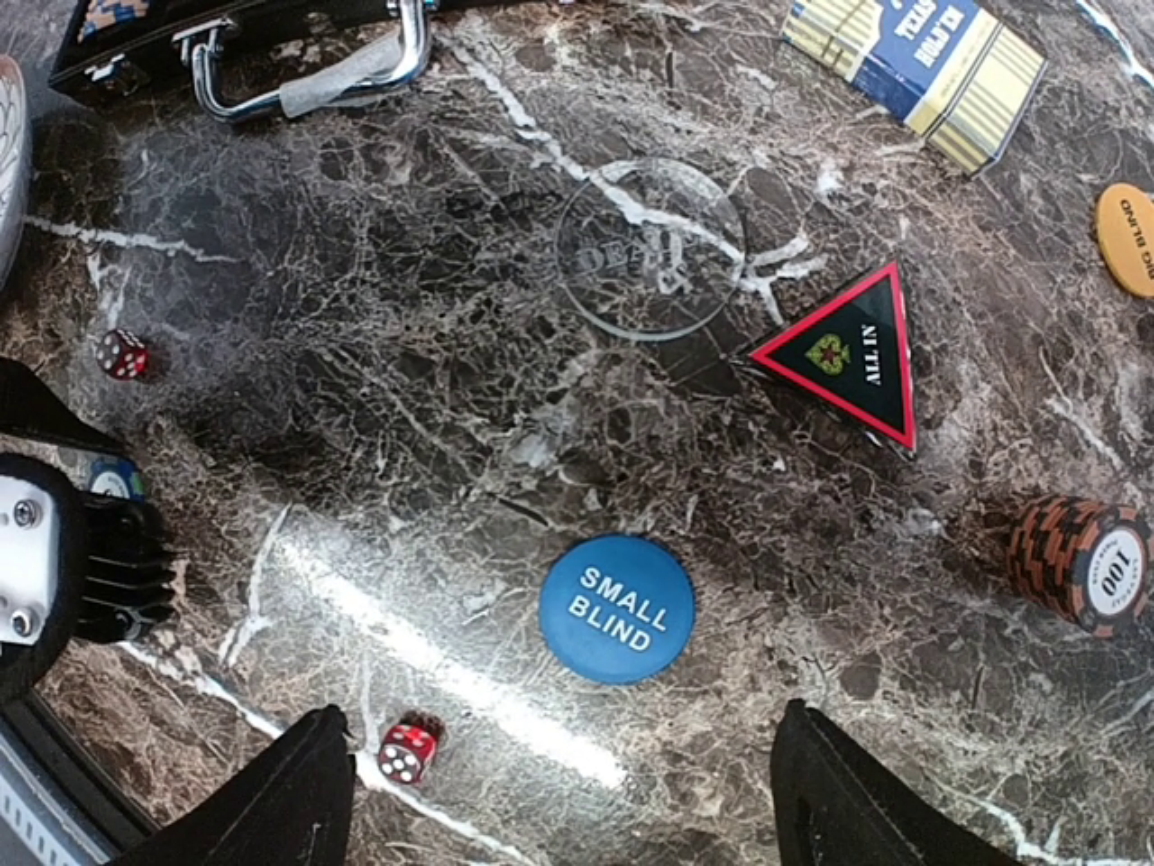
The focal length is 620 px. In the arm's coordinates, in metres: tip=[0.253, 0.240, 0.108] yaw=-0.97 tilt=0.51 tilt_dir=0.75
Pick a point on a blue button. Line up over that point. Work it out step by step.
Blue button: at (619, 605)
Where the gripper would land: (587, 617)
Error right in the picture ≈ 0.010 m
Error up in the picture ≈ 0.004 m
Picture right, in the arm's axes = (cos(yaw), sin(yaw)) = (cos(-0.97), sin(-0.97)) = (0.565, -0.825)
Picture up, in the arm's axes = (-sin(yaw), cos(yaw)) = (0.825, 0.565)
Move = error right × picture right + error up × picture up = 0.010 × (0.565, -0.825) + 0.004 × (0.825, 0.565) = (0.009, -0.006) m
New position = tip + move = (0.253, 0.240) + (0.009, -0.006) = (0.262, 0.234) m
Length of the move = √(0.009² + (-0.006)²) = 0.011 m
Lined up to begin with (within 0.02 m)? 0.011 < 0.02, so yes
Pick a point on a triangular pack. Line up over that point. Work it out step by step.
Triangular pack: at (848, 352)
Where the gripper would land: (587, 617)
Error right in the picture ≈ 0.082 m
Error up in the picture ≈ 0.081 m
Picture right, in the arm's axes = (cos(yaw), sin(yaw)) = (cos(-0.97), sin(-0.97)) = (0.565, -0.825)
Picture up, in the arm's axes = (-sin(yaw), cos(yaw)) = (0.825, 0.565)
Move = error right × picture right + error up × picture up = 0.082 × (0.565, -0.825) + 0.081 × (0.825, 0.565) = (0.113, -0.022) m
New position = tip + move = (0.253, 0.240) + (0.113, -0.022) = (0.366, 0.218) m
Length of the move = √(0.113² + (-0.022)²) = 0.115 m
Lined up to begin with (within 0.02 m)? 0.115 ≥ 0.02, so no
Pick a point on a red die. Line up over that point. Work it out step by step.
Red die: at (121, 352)
Where the gripper would land: (587, 617)
Error right in the picture ≈ -0.179 m
Error up in the picture ≈ 0.091 m
Picture right, in the arm's axes = (cos(yaw), sin(yaw)) = (cos(-0.97), sin(-0.97)) = (0.565, -0.825)
Picture up, in the arm's axes = (-sin(yaw), cos(yaw)) = (0.825, 0.565)
Move = error right × picture right + error up × picture up = -0.179 × (0.565, -0.825) + 0.091 × (0.825, 0.565) = (-0.026, 0.199) m
New position = tip + move = (0.253, 0.240) + (-0.026, 0.199) = (0.227, 0.439) m
Length of the move = √((-0.026)² + 0.199²) = 0.201 m
Lined up to begin with (within 0.02 m)? 0.201 ≥ 0.02, so no
